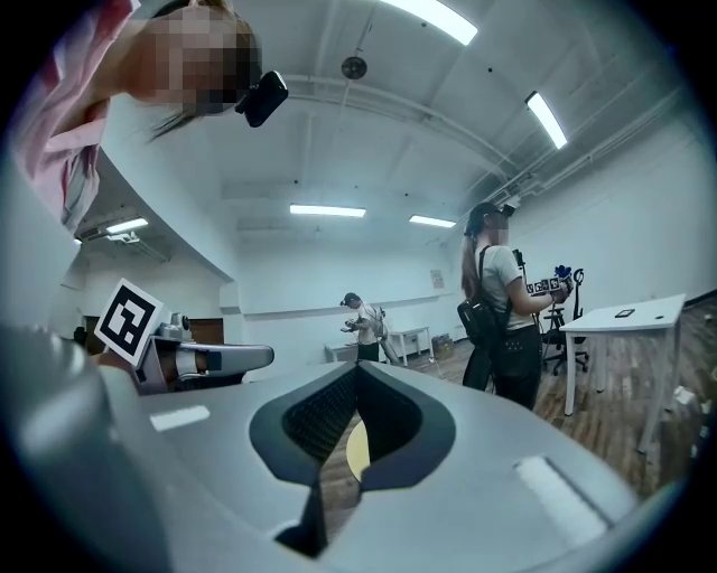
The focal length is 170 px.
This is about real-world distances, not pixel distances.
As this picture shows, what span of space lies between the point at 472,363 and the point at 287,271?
11.358 feet

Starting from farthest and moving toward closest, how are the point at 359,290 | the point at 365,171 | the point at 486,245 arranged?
1. the point at 359,290
2. the point at 365,171
3. the point at 486,245

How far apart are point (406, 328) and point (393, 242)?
2214mm

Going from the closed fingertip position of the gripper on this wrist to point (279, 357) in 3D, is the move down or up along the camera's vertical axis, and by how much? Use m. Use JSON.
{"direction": "down", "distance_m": 1.443}

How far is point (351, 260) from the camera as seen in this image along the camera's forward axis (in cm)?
386.6

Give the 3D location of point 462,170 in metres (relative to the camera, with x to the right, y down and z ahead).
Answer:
(1.873, -2.043, 2.475)

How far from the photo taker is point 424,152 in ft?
7.07

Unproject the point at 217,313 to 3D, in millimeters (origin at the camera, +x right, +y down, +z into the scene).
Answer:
(-2817, 625, 2783)

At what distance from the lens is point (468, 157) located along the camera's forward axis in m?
2.11

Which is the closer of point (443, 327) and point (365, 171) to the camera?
point (365, 171)

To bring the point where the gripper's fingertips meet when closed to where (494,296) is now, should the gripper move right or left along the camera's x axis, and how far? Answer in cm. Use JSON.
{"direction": "right", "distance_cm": 63.5}

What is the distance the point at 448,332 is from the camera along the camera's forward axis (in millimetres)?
4185

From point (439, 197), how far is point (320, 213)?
8.298 feet

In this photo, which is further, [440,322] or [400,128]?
[440,322]

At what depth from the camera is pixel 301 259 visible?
11.629 ft

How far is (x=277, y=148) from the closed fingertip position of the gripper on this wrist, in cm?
274.0

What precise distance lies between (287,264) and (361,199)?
201.7cm

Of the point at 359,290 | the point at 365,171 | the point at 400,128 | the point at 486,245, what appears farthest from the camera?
the point at 359,290

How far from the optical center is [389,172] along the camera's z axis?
8.280 feet

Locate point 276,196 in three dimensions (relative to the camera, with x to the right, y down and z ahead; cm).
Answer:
(-137.4, -143.2, 247.0)

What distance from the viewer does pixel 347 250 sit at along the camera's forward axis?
3900 millimetres

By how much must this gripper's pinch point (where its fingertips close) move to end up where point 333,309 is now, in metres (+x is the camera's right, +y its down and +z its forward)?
(-0.543, 0.517, 3.445)

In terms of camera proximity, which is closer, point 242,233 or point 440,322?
point 242,233

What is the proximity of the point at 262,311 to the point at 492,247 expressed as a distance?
11.799ft

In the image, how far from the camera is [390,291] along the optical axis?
397.8 cm

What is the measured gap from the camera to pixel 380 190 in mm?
2919

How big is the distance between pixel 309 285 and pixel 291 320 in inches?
31.76
